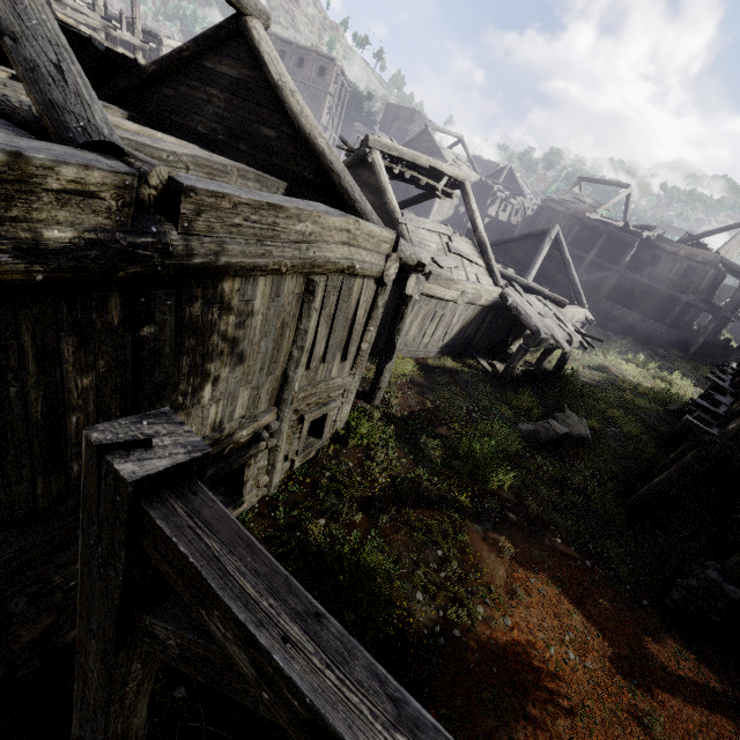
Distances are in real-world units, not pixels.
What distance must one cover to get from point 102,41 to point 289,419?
8.73 m

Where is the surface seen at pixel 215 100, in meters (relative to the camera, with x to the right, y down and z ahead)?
(-3.24, -5.66, 7.76)

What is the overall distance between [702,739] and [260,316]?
31.0ft

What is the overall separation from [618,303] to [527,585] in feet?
101

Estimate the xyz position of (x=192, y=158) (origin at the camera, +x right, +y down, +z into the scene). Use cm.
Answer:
(-252, -299, 525)

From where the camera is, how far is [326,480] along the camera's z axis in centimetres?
775

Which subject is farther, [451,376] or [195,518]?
[451,376]

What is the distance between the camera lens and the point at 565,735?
5316 mm

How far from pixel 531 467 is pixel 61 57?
11.6m

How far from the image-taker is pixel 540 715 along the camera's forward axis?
5426 millimetres

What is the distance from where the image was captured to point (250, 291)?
423cm

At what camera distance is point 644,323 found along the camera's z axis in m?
26.7

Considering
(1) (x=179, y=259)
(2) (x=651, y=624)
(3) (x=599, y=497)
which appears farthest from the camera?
(3) (x=599, y=497)

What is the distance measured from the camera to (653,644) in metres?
7.06

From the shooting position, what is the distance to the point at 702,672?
6.93 m

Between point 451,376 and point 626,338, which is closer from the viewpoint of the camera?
point 451,376

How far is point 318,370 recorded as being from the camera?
21.9 ft

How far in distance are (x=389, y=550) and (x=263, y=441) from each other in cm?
313

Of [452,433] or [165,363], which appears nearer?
[165,363]

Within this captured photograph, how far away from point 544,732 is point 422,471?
464 centimetres

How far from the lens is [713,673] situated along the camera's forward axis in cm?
699

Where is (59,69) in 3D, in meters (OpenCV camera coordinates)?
(-2.33, -2.25, 2.78)

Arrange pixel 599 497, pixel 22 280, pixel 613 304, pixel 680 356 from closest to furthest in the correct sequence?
pixel 22 280 → pixel 599 497 → pixel 680 356 → pixel 613 304
